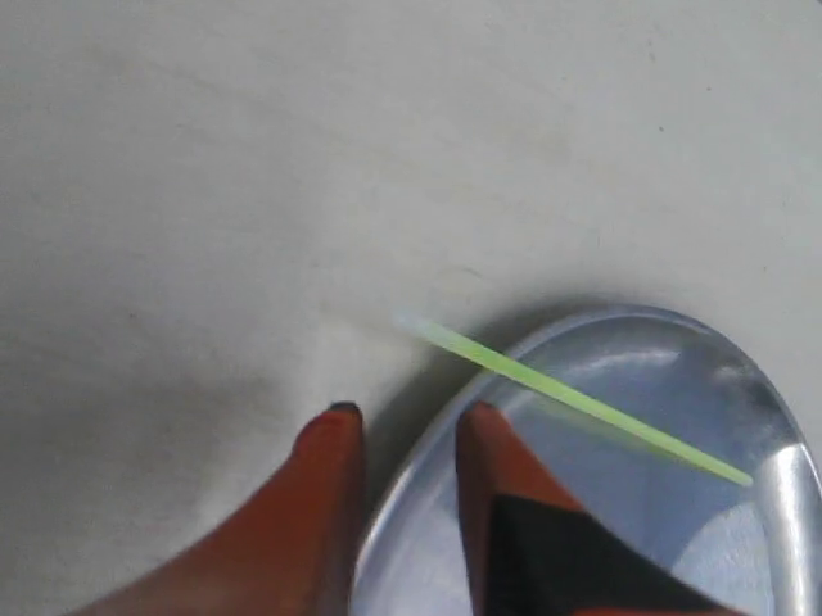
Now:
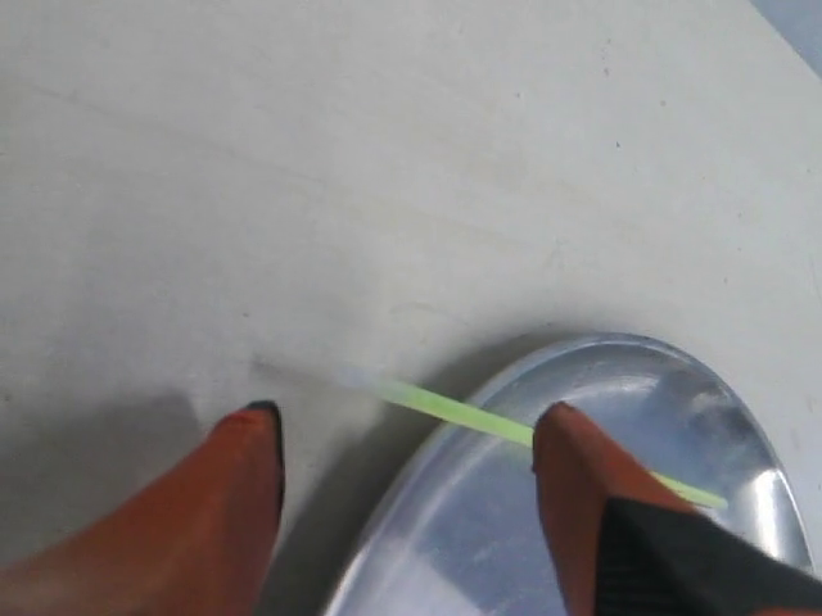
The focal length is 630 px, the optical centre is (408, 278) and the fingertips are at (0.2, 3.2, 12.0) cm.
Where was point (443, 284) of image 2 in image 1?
[488, 251]
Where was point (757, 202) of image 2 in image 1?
[802, 191]
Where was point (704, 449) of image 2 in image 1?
[727, 419]
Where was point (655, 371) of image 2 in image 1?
[682, 343]
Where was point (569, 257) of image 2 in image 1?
[608, 234]
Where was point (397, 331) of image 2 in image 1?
[445, 291]
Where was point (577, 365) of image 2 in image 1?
[607, 332]
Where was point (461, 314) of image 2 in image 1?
[502, 279]
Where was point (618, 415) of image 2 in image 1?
[644, 379]
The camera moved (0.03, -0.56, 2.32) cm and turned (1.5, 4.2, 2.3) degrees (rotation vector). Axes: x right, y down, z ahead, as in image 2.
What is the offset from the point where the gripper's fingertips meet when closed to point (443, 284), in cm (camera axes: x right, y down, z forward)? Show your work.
Same point in image 1: (488, 251)
Lens distortion: small
Corrected for the turn = (488, 251) rotated by (-1.5, -4.2, -2.3) degrees = (441, 265)
Parallax in y = 265 − 284 = -19 px
Pixels from centre = 265 − 278 = -13 px
Depth = (focal length × move down − pixels from centre × move ahead) ÷ parallax = (630 × (-0.56) − (-13) × 2.32) ÷ (-19) = (-352.8 − (-30.16)) ÷ (-19) = -322.64 ÷ (-19) = 17.0 cm
Right of the camera = (x − centre x) × depth ÷ focal length = (443 − 408) × 17.0 ÷ 630 = 0.9 cm
Down from the camera = (y − centre y) × depth ÷ focal length = (284 − 278) × 17.0 ÷ 630 = 0.2 cm
From the fingertips = (right, down, depth) − fingertips = (0.9, 0.2, 17.0) − (0.2, 3.2, 12.0) = (0.7, -3.0, 5.0) cm
Is that point where the fingertips would close? no
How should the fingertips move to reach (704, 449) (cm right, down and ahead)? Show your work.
Same point in image 1: (727, 419)
Lens distortion: small
Corrected for the turn = (727, 419) rotated by (-1.5, -4.2, -2.3) degrees = (678, 420)
Parallax in y = 420 − 449 = -29 px
Pixels from centre = 420 − 278 = 142 px
Depth = (focal length × move down − pixels from centre × move ahead) ÷ parallax = (630 × (-0.56) − 142 × 2.32) ÷ (-29) = (-352.8 − 329.44) ÷ (-29) = -682.24 ÷ (-29) = 23.5 cm
Right of the camera ≈ 10.9 cm
Down from the camera ≈ 6.3 cm
From the fingertips = (right, down, depth) − fingertips = (10.9, 6.3, 23.5) − (0.2, 3.2, 12.0) = (10.7, 3.1, 11.5) cm
Is that point where the fingertips would close? no
